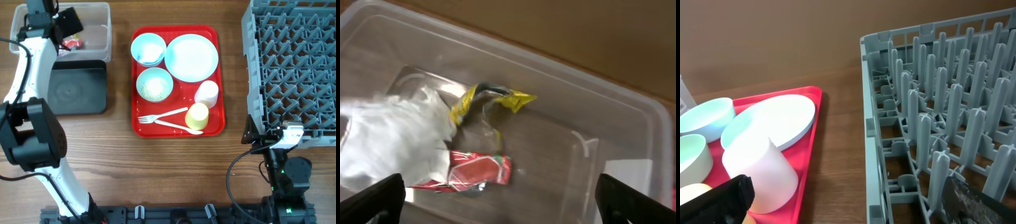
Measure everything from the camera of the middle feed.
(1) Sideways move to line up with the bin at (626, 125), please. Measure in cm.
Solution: About 13.2 cm to the right.
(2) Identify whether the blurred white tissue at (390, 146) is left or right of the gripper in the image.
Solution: Should be left.
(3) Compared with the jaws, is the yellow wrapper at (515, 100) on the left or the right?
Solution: The answer is right.
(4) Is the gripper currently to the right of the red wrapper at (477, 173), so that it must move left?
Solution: yep
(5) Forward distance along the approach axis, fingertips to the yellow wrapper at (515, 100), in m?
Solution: About 0.154 m along the axis.
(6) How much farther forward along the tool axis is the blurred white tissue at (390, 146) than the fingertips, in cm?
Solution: 8.9 cm more.
